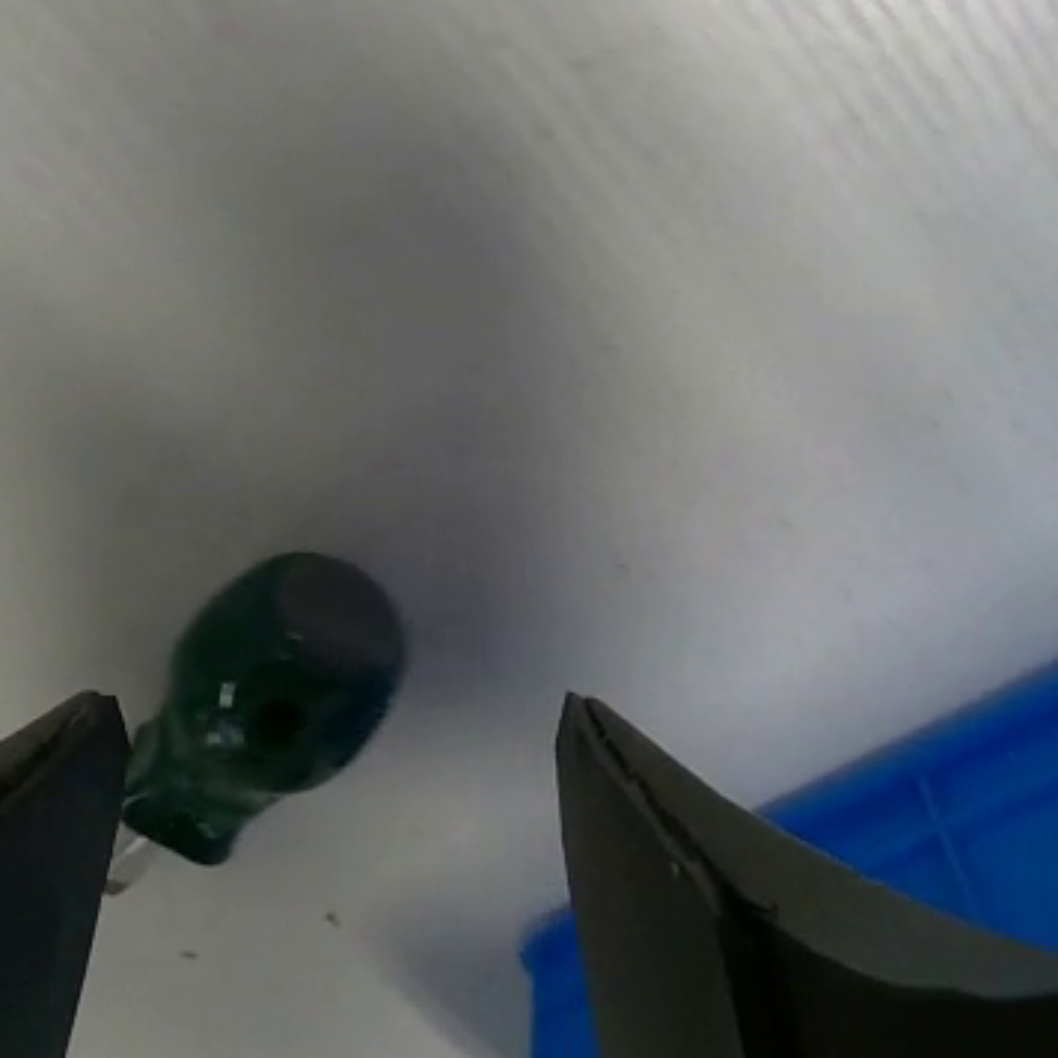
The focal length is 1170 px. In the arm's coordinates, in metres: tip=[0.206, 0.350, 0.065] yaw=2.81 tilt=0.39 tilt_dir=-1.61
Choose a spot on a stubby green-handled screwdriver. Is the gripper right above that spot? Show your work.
Stubby green-handled screwdriver: pixel (277, 696)
Where the gripper would land: (372, 596)
Error right in the picture ≈ -0.013 m
Error up in the picture ≈ -0.010 m
Picture right, in the arm's axes = (cos(yaw), sin(yaw)) = (cos(2.81), sin(2.81)) = (-0.946, 0.326)
Picture up, in the arm's axes = (-sin(yaw), cos(yaw)) = (-0.326, -0.946)
Move = error right × picture right + error up × picture up = -0.013 × (-0.946, 0.326) + (-0.010) × (-0.326, -0.946) = (0.016, 0.005) m
Goal = tip + move = (0.206, 0.350) + (0.016, 0.005) = (0.222, 0.355) m
Length of the move = √(0.016² + 0.005²) = 0.017 m
Lined up (within 0.02 m)? 0.017 < 0.02, so yes
